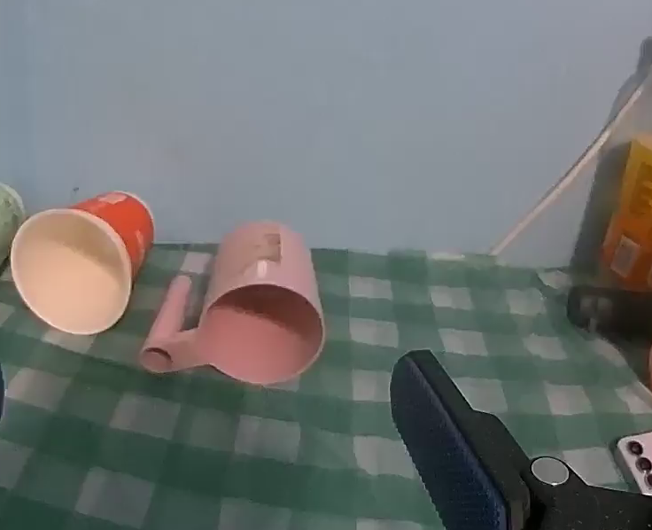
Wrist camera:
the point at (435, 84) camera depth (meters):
0.415
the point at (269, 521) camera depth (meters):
0.246
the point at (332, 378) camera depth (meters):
0.344
